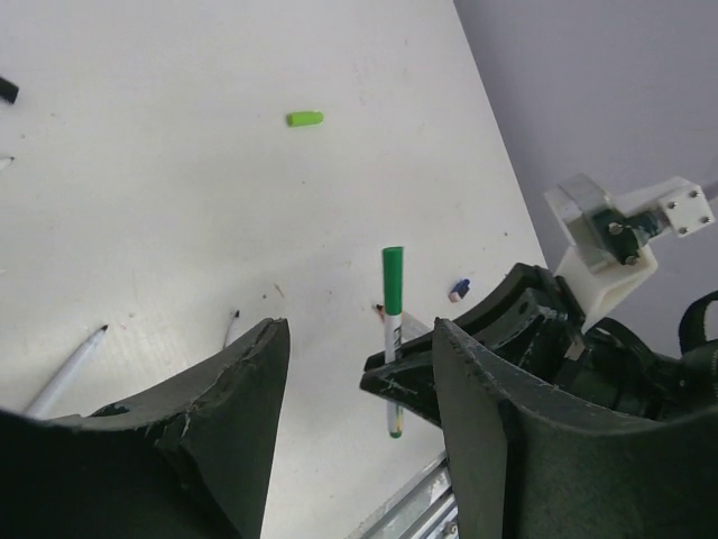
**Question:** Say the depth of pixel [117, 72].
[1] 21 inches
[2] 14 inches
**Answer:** [2]

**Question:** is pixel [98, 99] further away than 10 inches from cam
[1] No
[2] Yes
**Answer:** [2]

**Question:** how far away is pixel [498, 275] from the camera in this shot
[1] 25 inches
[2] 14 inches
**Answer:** [1]

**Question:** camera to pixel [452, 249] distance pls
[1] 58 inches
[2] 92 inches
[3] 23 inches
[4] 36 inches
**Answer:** [3]

